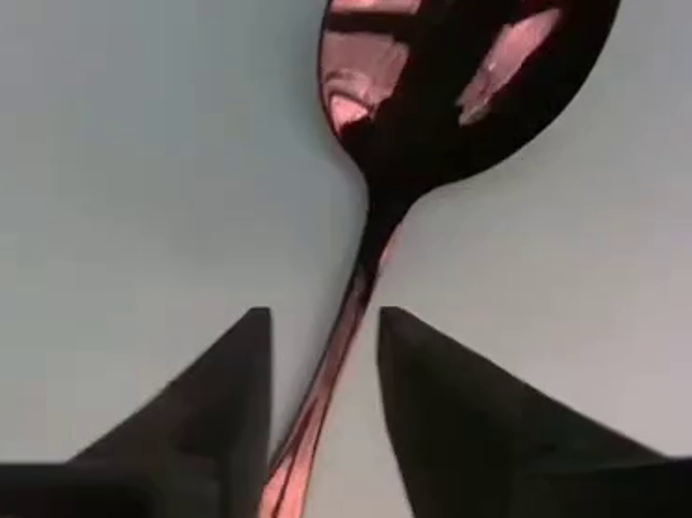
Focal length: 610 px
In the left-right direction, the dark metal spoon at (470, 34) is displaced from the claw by 1.6 cm right.
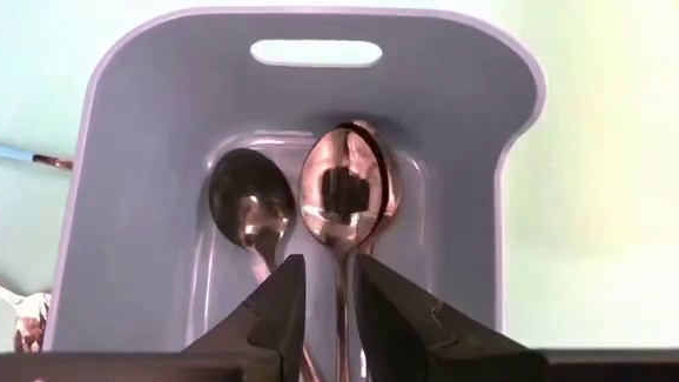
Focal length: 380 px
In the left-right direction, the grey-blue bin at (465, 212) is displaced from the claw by 5.8 cm right.
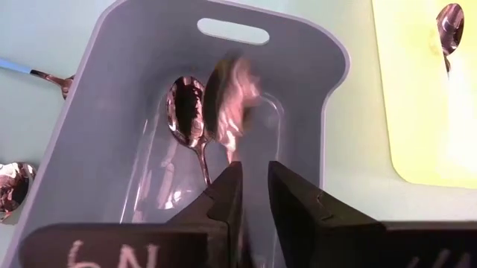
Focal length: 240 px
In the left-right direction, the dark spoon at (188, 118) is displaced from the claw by 4.7 cm left.
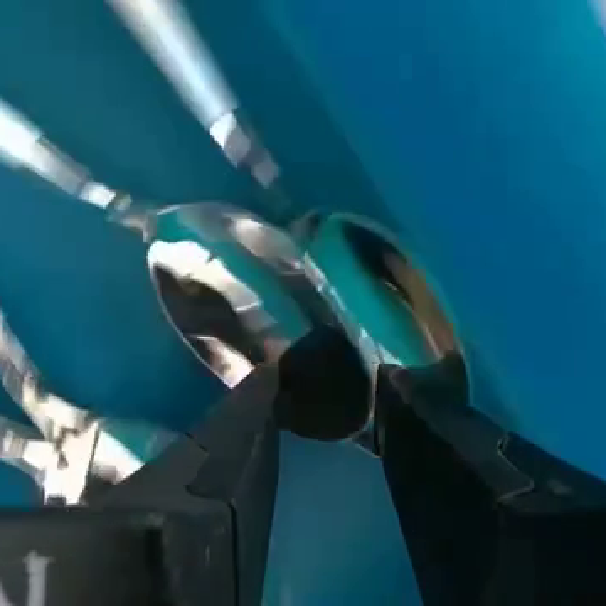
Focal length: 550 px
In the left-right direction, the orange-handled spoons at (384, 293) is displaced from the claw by 0.9 cm right.
